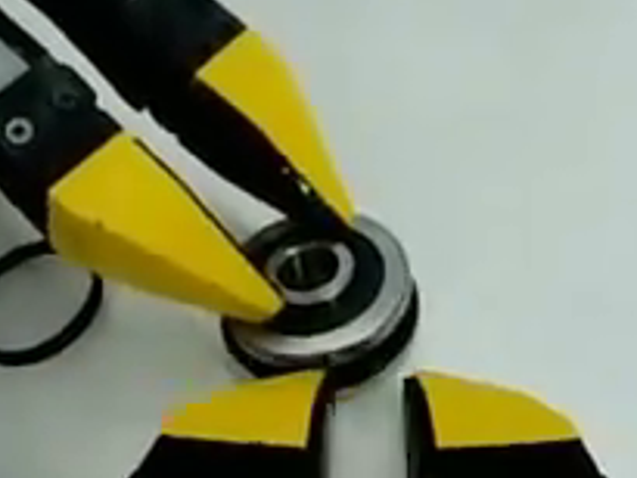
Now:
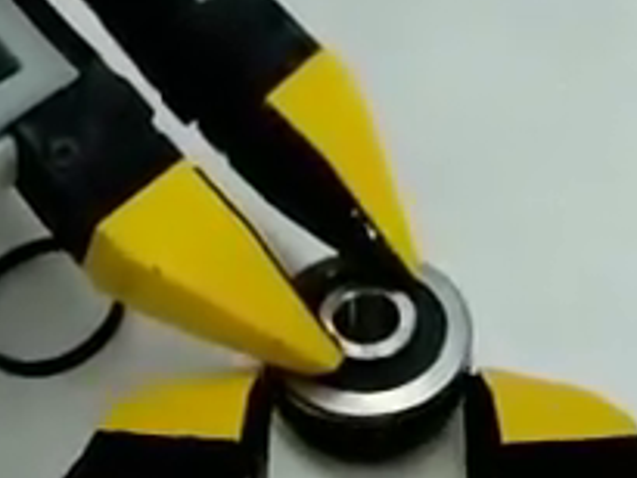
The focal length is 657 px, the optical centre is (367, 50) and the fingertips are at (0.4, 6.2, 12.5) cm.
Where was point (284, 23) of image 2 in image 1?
[211, 9]
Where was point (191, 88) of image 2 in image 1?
[134, 75]
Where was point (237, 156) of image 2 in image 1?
[184, 134]
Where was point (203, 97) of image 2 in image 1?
[145, 82]
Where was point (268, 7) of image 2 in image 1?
out of view
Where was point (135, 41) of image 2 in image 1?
[84, 40]
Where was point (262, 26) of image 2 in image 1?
[191, 13]
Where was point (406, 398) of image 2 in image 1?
[347, 336]
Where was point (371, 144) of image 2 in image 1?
[295, 110]
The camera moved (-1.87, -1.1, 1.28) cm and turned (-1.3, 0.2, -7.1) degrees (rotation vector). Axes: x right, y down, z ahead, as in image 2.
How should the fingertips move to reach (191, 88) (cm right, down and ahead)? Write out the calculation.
In image 1: (134, 75)
Lens distortion: too large to triangulate
Estimated depth ~ 13.3 cm
Right of the camera = (x - centre x) * depth / focal length = (191 - 367) * 13.3 / 657 = -3.6 cm
Down from the camera = (y - centre y) * depth / focal length = (88 - 50) * 13.3 / 657 = 0.8 cm
Offset = (right, down, depth) - fingertips = (-3.6, 0.8, 13.3) - (0.4, 6.2, 12.5) = (-4.0, -5.4, 0.8) cm
Would the fingertips close on that exact spot? no
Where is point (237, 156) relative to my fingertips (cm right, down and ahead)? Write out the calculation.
In image 1: (184, 134)
Lens distortion: too large to triangulate
Estimated depth ~ 13.5 cm
Right of the camera = (x - centre x) * depth / focal length = (237 - 367) * 13.5 / 657 = -2.7 cm
Down from the camera = (y - centre y) * depth / focal length = (156 - 50) * 13.5 / 657 = 2.2 cm
Offset = (right, down, depth) - fingertips = (-2.7, 2.2, 13.5) - (0.4, 6.2, 12.5) = (-3.1, -4.0, 1.0) cm
Would the fingertips close on that exact spot? no
